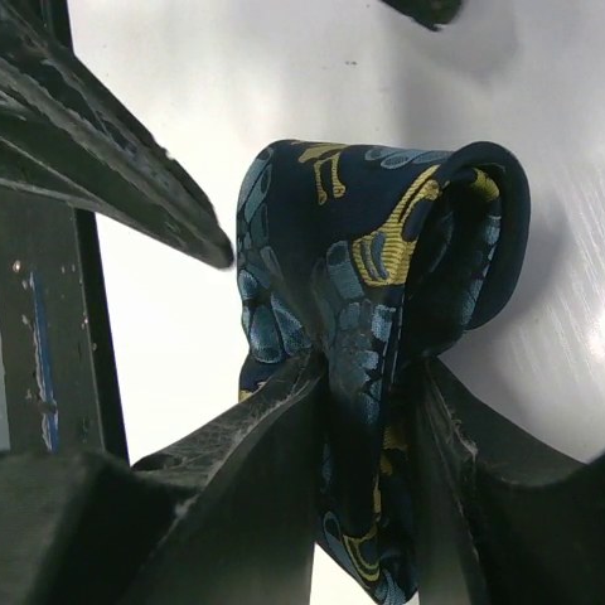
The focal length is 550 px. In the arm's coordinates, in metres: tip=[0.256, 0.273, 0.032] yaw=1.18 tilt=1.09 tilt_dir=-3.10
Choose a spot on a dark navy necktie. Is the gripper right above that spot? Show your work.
Dark navy necktie: pixel (382, 230)
Going straight down, the gripper lands at: (415, 363)
Offset right in the image ≈ 0.033 m (as if seen from straight overhead; perspective puts the point's pixel left of the landing spot)
Offset up in the image ≈ 0.029 m
Image right, in the arm's axes = (cos(yaw), sin(yaw)) = (cos(1.18), sin(1.18)) = (0.381, 0.925)
Image up, in the arm's axes = (-sin(yaw), cos(yaw)) = (-0.925, 0.381)
Move = offset right · image right + offset up · image up = 0.033 · (0.381, 0.925) + 0.029 · (-0.925, 0.381) = (-0.014, 0.042) m
Goal = tip + move = (0.256, 0.273) + (-0.014, 0.042) = (0.242, 0.315) m
Length of the move = √((-0.014)² + 0.042²) = 0.044 m
Lined up (within 0.02 m)? 0.044 ≥ 0.02, so no
